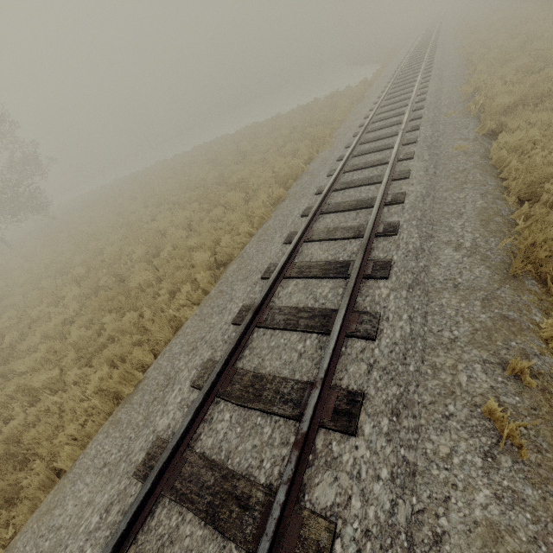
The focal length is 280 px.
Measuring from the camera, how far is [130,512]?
2904mm

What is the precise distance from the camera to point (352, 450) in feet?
9.18

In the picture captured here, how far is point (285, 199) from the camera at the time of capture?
9.27 meters

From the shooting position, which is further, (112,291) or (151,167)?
(151,167)

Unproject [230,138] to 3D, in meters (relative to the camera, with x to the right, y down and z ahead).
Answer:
(-4.47, -13.33, 26.73)

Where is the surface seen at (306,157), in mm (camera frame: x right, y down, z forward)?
(1298, -5173, 12039)

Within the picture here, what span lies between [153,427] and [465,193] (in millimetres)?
7066

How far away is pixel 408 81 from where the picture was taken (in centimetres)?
1530

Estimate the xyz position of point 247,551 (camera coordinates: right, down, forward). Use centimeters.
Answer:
(-26, 245, 246)

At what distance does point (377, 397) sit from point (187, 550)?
2.42 meters

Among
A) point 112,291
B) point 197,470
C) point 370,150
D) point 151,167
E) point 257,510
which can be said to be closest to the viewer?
point 257,510

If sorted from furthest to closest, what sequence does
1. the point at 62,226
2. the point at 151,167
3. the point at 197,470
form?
the point at 151,167 > the point at 62,226 > the point at 197,470

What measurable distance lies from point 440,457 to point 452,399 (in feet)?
2.02

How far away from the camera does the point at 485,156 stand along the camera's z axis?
6.82 m

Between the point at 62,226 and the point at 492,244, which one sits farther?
the point at 62,226

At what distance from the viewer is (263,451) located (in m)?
3.11

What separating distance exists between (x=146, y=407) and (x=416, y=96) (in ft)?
49.7

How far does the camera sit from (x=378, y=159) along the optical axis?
8.27m

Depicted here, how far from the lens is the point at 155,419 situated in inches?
159

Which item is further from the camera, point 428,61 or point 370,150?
point 428,61

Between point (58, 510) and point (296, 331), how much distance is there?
12.9 ft
